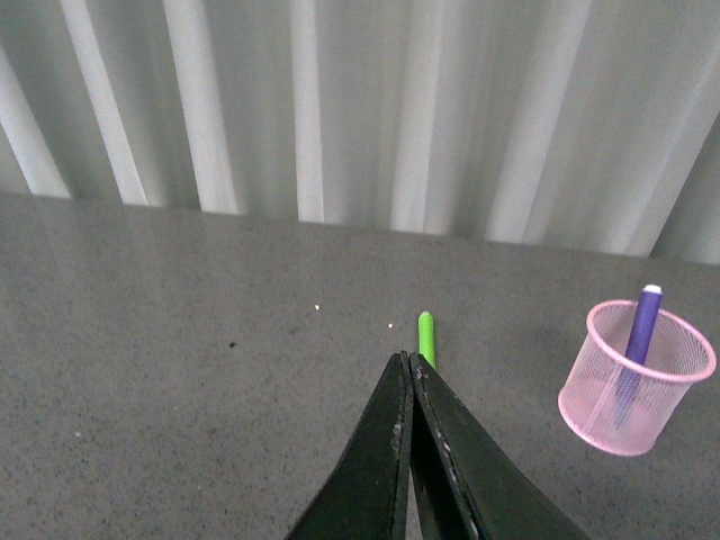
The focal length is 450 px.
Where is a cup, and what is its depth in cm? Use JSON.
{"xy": [636, 379], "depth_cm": 32.6}
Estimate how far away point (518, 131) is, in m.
0.58
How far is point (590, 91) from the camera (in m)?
0.55
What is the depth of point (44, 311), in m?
0.49
